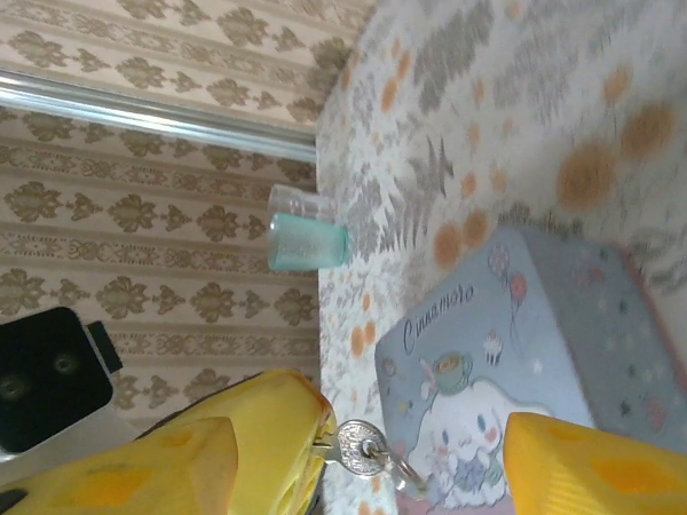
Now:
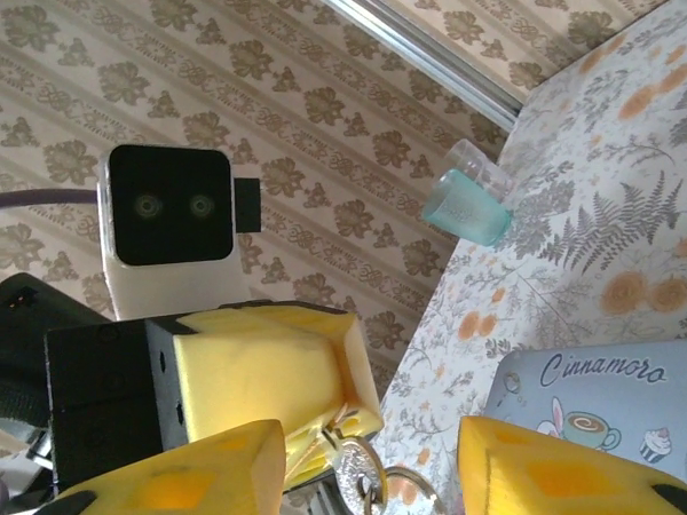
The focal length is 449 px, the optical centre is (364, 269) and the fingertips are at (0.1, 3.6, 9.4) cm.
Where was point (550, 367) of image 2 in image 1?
[407, 336]
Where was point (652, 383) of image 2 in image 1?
[470, 301]
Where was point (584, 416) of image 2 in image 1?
[443, 358]
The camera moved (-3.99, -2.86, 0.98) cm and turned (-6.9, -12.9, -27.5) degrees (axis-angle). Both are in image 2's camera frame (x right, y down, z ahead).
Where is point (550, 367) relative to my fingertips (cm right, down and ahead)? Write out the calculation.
In image 1: (407, 336)
Lens distortion: small
With the camera's turn undone = (407, 336) rotated by (6.9, 12.9, 27.5) degrees = (483, 322)
Parallax in x = 483 - 550 = -67 px
Pixels from centre = 483 - 364 = 119 px
Depth = (focal length * move right - pixels from centre * move ahead) / parallax = (449 * (-3.99) - 119 * 0.98) / (-67) = (-1791.51 - 116.62) / (-67) = -1908.13 / (-67) = 28.5 cm
Right of the camera = (x - centre x) * depth / focal length = (550 - 364) * 28.5 / 449 = 11.8 cm
Down from the camera = (y - centre y) * depth / focal length = (367 - 269) * 28.5 / 449 = 6.2 cm
From the fingertips = (right, down, depth) - fingertips = (11.8, 6.2, 28.5) - (0.1, 3.6, 9.4) = (11.7, 2.6, 19.1) cm
If I closed now, would that point be between the fingertips? no
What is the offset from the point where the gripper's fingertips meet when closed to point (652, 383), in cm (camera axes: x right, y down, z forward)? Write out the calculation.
In image 1: (470, 301)
Lens distortion: small
With the camera's turn undone = (470, 301) rotated by (6.9, 12.9, 27.5) degrees = (563, 323)
Parallax in x = 563 - 652 = -89 px
Pixels from centre = 563 - 364 = 199 px
Depth = (focal length * move right - pixels from centre * move ahead) / parallax = (449 * (-3.99) - 199 * 0.98) / (-89) = (-1791.51 - 195.02) / (-89) = -1986.53 / (-89) = 22.3 cm
Right of the camera: about 14.5 cm
Down from the camera: about 5.8 cm
From the fingertips = (right, down, depth) - fingertips = (14.5, 5.8, 22.3) - (0.1, 3.6, 9.4) = (14.4, 2.2, 12.9) cm
If I closed now, would that point be between the fingertips? no
